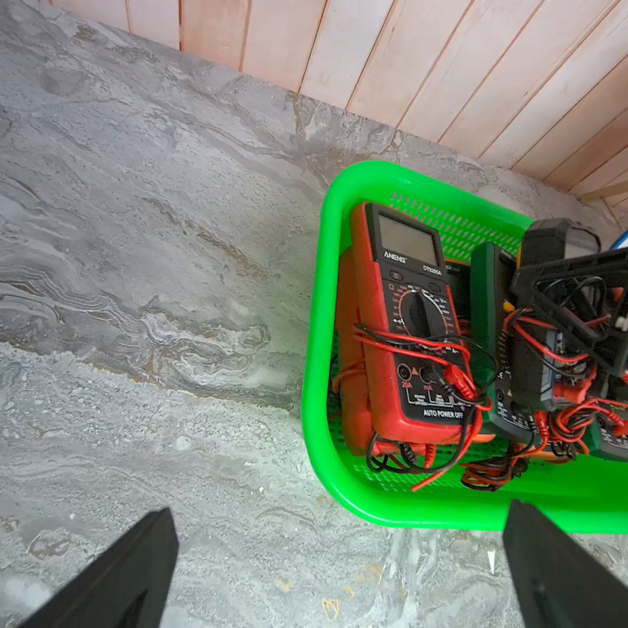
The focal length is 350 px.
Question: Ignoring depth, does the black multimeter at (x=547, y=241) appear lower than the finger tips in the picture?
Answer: No.

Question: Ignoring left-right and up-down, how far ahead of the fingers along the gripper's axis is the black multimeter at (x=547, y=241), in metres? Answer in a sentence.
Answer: Along the tool axis, the black multimeter at (x=547, y=241) sits beyond the tool tip by 0.188 metres.

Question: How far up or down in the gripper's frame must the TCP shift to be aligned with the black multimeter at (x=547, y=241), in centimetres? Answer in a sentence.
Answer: The TCP, moving up or down in gripper coordinates to center on the black multimeter at (x=547, y=241), needs to go 2.2 centimetres up.

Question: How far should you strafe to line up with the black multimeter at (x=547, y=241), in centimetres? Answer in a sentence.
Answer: Measured left/right from the fingertips, the black multimeter at (x=547, y=241) sits 15.0 centimetres to the right.

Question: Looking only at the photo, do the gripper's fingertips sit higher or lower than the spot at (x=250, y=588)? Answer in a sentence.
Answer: The gripper's fingertips are higher in the photo.

